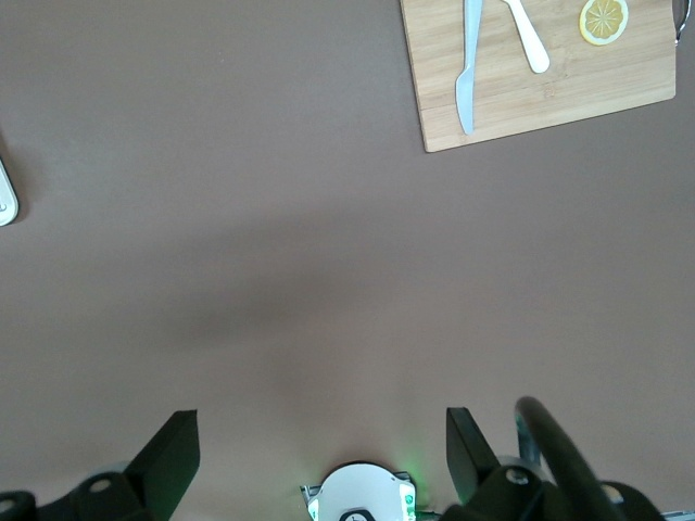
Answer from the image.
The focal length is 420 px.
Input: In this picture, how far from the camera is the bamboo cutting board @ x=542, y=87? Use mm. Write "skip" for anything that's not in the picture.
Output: Around 534 mm
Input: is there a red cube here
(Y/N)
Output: N
